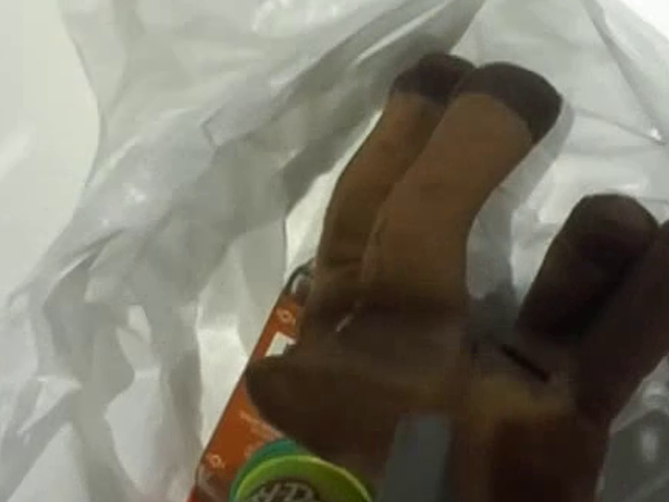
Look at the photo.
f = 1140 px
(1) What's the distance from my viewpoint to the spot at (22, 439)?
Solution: Estimated at 34.6 centimetres.
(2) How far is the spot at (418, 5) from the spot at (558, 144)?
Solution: Somewhere around 6.0 centimetres.
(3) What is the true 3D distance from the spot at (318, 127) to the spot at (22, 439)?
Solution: Approximately 12.4 centimetres.
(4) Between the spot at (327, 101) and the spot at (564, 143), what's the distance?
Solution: roughly 7.3 centimetres
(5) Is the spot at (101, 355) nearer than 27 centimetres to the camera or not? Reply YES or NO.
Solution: NO
